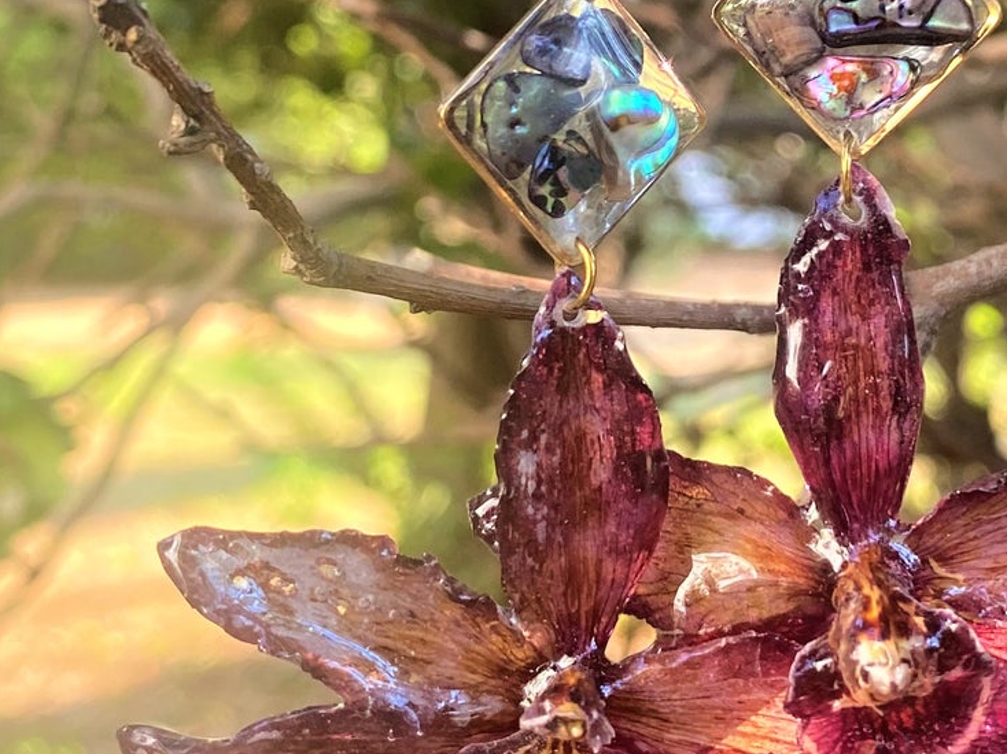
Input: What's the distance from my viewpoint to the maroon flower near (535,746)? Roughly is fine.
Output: 6 in
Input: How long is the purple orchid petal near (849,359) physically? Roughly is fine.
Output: 1 in
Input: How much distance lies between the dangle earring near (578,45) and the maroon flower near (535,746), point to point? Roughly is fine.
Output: 2 in
